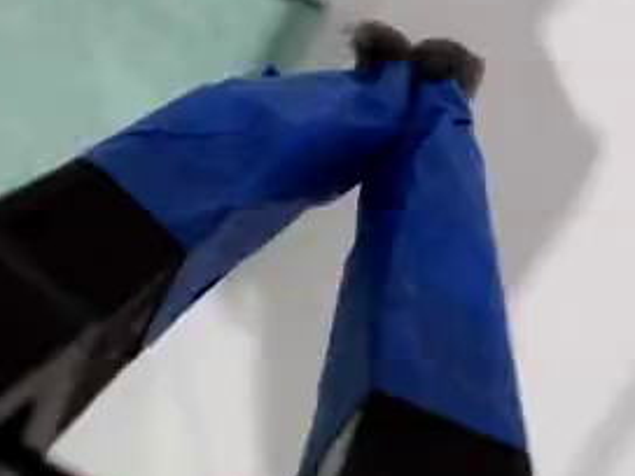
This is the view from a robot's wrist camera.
Please identify which of the spot at pixel 108,456 and the spot at pixel 566,82 is nearest the camera.
Options: the spot at pixel 108,456 | the spot at pixel 566,82
the spot at pixel 566,82
What's the depth of the spot at pixel 344,5 in this frame?
Options: 270 millimeters | 60 millimeters | 127 millimeters | 28 millimeters
270 millimeters
When you look at this picture and think about how far things are from the camera, which would you say is nearer, the spot at pixel 87,446 or the spot at pixel 570,395?
Options: the spot at pixel 570,395 | the spot at pixel 87,446
the spot at pixel 570,395
Say the depth of the spot at pixel 570,423.
Options: 271 millimeters | 1098 millimeters | 2210 millimeters | 546 millimeters
271 millimeters
Distance of the spot at pixel 292,271 from the lens?
Options: 138 millimeters | 607 millimeters | 1274 millimeters | 290 millimeters
290 millimeters
